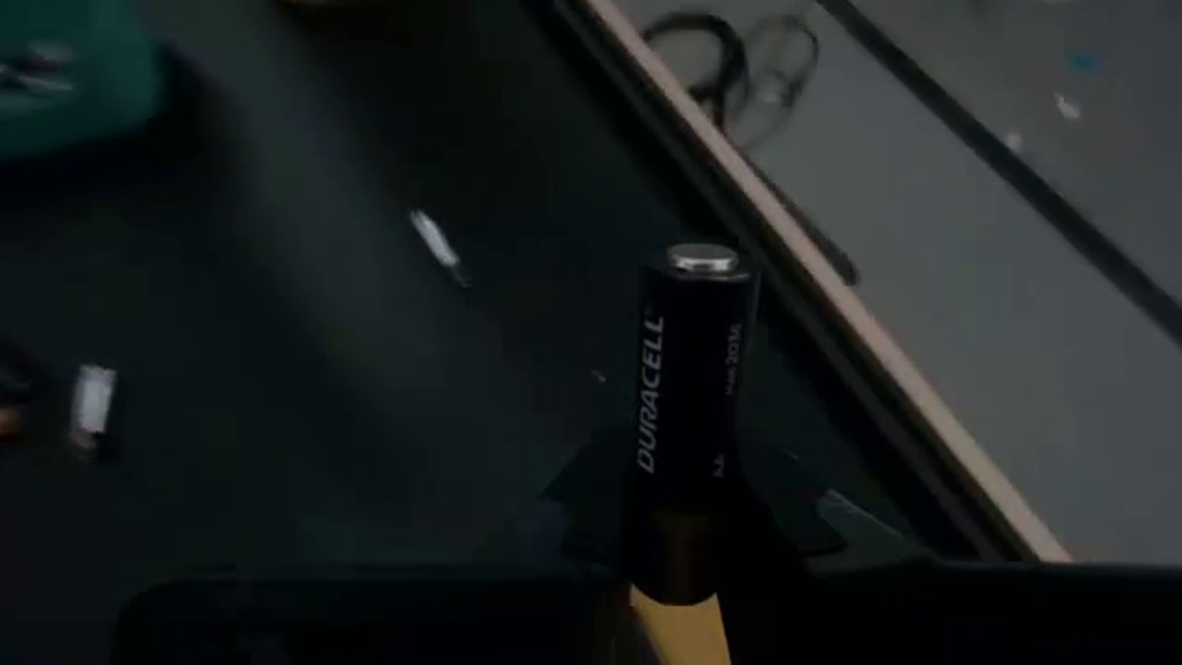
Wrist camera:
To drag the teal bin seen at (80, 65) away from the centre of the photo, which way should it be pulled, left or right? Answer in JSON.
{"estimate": "left"}
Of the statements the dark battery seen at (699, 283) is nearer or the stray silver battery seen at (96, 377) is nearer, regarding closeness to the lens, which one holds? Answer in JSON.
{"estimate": "the dark battery is nearer"}
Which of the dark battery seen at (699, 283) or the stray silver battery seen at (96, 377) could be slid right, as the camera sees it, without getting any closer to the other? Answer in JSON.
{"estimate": "the dark battery"}
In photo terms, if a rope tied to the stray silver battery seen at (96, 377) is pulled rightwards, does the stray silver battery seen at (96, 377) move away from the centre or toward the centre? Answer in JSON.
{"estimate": "toward the centre"}
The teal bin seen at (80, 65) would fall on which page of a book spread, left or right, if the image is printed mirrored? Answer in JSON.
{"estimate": "right"}
